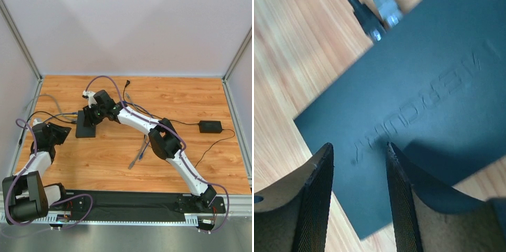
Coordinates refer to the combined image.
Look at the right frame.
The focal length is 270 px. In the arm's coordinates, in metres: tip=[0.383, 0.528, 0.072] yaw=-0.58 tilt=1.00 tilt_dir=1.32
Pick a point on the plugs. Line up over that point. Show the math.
Plugs: pixel (385, 10)
Where the gripper would land: (377, 147)
Offset right in the picture ≈ 0.005 m
Offset up in the picture ≈ 0.088 m
Picture right, in the arm's axes = (cos(yaw), sin(yaw)) = (cos(-0.58), sin(-0.58)) = (0.836, -0.548)
Picture up, in the arm's axes = (-sin(yaw), cos(yaw)) = (0.548, 0.836)
Move = offset right × picture right + offset up × picture up = 0.005 × (0.836, -0.548) + 0.088 × (0.548, 0.836) = (0.052, 0.071) m
New position = tip + move = (0.383, 0.528) + (0.052, 0.071) = (0.435, 0.599) m
Distance to move = √(0.052² + 0.071²) = 0.088 m
Lined up to begin with (within 0.02 m)? 0.088 ≥ 0.02, so no
